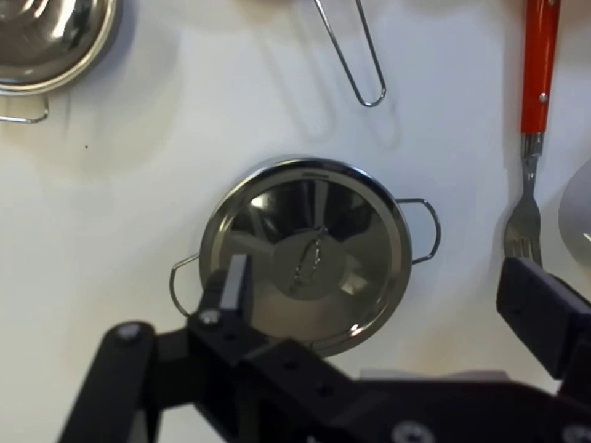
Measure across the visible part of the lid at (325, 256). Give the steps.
Real size ≈ 10.2 cm
Edge pixels: (219, 206), (404, 294)
Size in pixels = √((404 - 219)² + (294 - 206)²) = 205 px
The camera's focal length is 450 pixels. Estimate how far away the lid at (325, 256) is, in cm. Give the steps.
Depth = focal length · real size / size in pixels = 450 · 10.2 / 205 = 22.4 cm
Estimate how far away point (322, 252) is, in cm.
22.2
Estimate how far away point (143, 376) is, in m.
0.09
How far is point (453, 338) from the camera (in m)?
0.30
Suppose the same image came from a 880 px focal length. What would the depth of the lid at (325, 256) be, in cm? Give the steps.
Depth = focal length · real size / size in pixels = 880 · 10.2 / 205 = 43.8 cm
